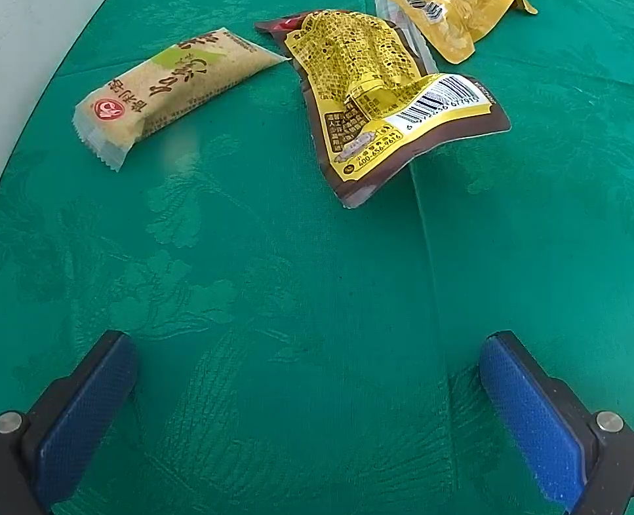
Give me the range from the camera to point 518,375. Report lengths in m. about 0.088m
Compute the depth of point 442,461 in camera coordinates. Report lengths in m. about 0.098m
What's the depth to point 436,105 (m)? about 0.121m
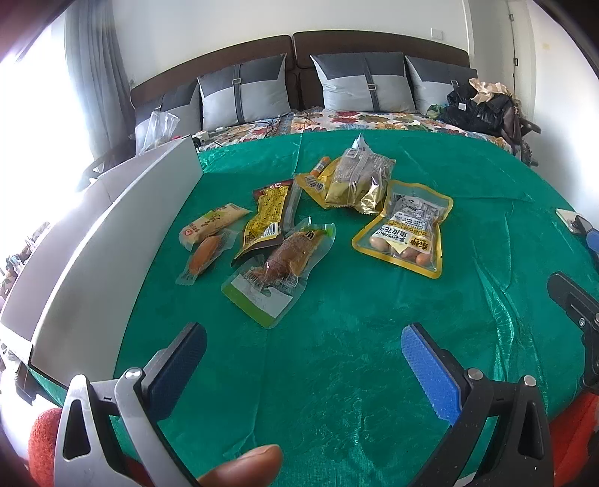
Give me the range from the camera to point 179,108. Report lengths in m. about 1.086m
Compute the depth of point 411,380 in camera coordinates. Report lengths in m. about 0.138m
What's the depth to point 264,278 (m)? about 0.217m
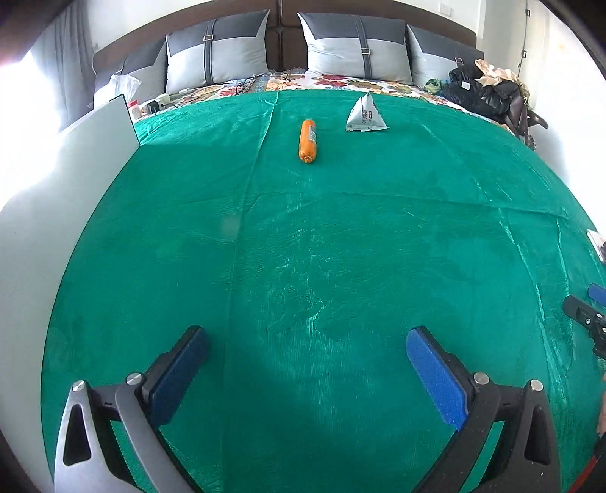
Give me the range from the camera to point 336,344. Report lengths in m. about 0.109m
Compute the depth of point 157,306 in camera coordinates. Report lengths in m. about 0.120m
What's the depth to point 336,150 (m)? about 0.219m
